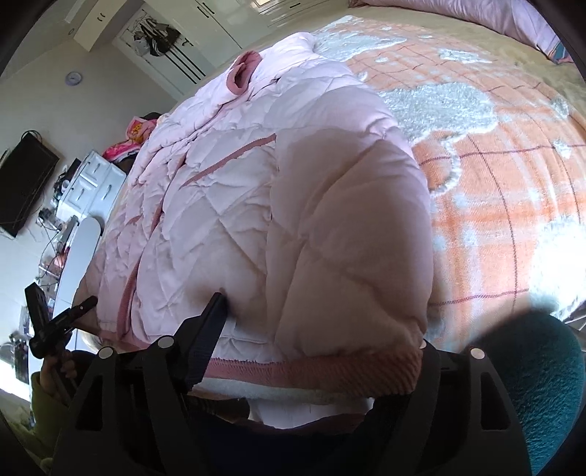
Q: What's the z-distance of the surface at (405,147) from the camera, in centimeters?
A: 10.1 cm
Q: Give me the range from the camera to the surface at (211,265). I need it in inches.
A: 5.1 in
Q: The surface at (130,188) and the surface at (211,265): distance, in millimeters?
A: 509 mm
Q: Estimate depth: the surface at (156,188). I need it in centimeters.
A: 30.8 cm
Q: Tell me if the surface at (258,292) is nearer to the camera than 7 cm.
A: No
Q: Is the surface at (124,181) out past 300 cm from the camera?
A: No
